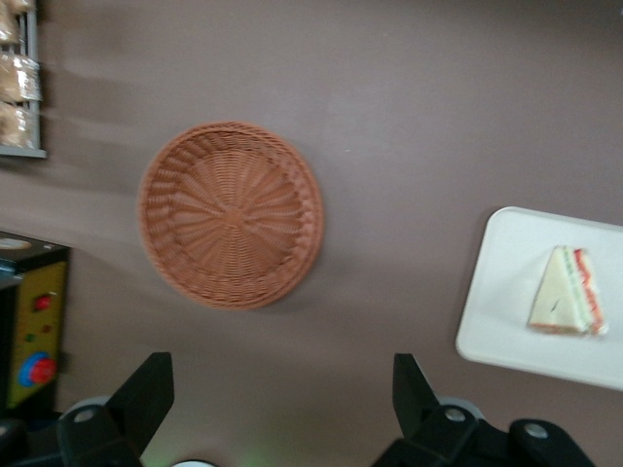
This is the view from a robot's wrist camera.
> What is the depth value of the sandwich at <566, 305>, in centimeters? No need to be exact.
About 58 centimeters.
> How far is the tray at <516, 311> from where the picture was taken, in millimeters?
628 millimeters, roughly.
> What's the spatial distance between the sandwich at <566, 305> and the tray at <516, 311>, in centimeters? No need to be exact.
That's roughly 7 centimeters.
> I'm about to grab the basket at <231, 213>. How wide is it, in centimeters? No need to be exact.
Probably around 29 centimeters.
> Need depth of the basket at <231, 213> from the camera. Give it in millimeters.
It's 625 millimeters away.
